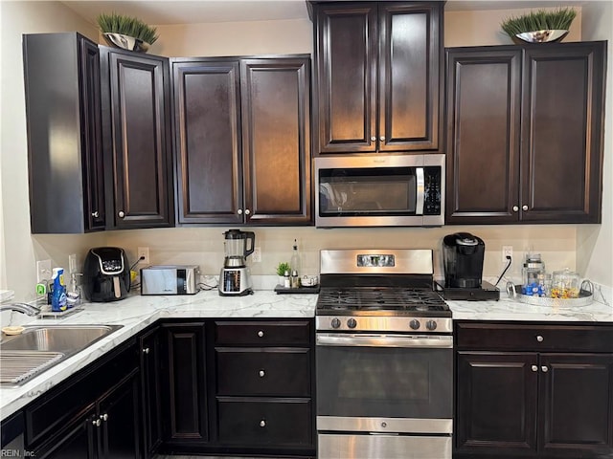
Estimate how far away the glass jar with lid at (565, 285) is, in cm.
249.4
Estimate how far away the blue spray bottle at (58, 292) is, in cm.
224.2
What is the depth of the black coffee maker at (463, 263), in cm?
255.3
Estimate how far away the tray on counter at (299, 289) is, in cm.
272.9
